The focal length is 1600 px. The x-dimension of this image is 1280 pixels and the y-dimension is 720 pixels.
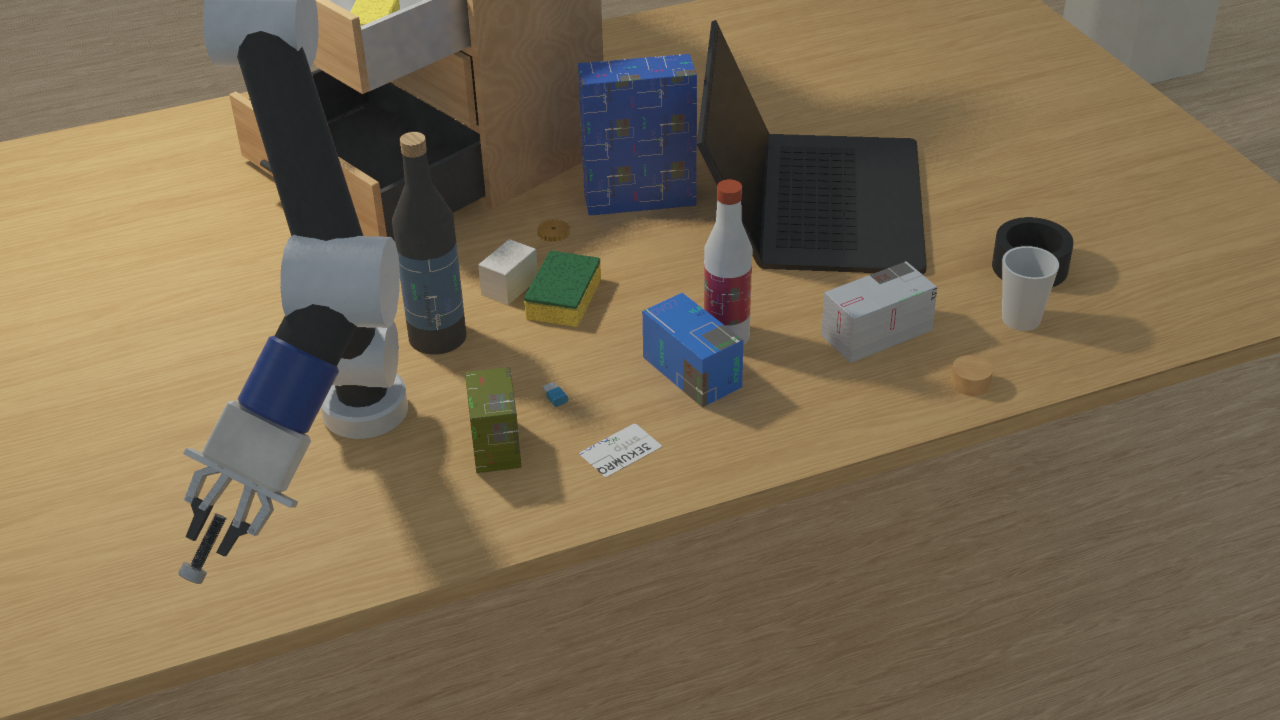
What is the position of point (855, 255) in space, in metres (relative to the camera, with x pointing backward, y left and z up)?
(-2.201, -0.296, 0.144)

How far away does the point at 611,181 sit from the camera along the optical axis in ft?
7.47

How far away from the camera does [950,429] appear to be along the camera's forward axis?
194.0 centimetres

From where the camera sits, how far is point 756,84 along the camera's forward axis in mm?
2591

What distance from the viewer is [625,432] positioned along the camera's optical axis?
194.6cm

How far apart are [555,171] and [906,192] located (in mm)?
517

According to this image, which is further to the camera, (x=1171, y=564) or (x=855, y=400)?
(x=1171, y=564)

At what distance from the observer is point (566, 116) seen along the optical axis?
7.707ft

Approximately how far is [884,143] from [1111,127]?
0.36 m

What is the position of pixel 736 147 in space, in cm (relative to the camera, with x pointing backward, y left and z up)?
(-223.8, -13.5, 29.7)

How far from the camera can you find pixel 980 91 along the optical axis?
256.0 cm

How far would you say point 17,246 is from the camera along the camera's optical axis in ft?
7.47

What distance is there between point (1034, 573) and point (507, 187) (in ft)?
3.88

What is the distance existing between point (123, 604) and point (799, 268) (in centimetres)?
98.1

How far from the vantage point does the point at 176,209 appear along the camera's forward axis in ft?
7.69

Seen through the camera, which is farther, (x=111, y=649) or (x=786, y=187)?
(x=786, y=187)

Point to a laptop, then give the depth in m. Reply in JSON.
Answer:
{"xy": [810, 183], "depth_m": 2.340}

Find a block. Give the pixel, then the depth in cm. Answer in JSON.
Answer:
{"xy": [508, 271], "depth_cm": 212.1}

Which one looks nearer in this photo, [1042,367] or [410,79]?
[1042,367]
